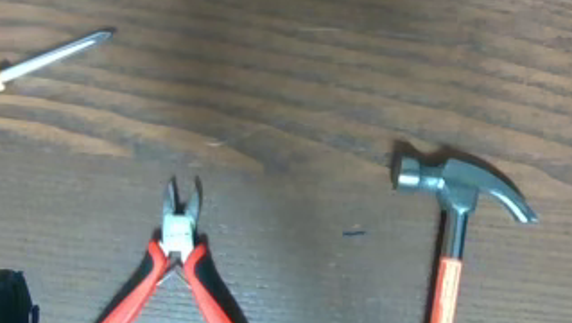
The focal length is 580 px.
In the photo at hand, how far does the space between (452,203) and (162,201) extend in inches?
5.15

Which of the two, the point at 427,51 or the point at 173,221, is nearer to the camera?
the point at 173,221

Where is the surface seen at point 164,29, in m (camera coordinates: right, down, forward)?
(-0.057, -0.062, 0.273)

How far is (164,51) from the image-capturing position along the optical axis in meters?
0.27

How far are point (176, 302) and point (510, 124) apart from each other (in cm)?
17.6

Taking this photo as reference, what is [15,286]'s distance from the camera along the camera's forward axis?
0.10 m

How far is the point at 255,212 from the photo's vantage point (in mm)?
269

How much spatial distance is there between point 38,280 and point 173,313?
0.194 ft

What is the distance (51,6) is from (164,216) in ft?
0.37

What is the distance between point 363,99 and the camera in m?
0.28

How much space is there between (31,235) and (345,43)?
165 millimetres

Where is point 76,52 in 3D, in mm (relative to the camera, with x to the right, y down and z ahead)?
(-96, -50, 270)

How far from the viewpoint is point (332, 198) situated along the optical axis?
0.27m

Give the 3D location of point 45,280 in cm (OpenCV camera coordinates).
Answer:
(-10.3, 5.1, 26.2)

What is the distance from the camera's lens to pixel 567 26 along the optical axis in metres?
0.28

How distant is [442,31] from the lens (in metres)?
0.28

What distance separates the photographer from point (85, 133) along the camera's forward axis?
26.7cm

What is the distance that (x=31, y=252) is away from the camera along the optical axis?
26.2 cm

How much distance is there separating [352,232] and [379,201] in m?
0.02
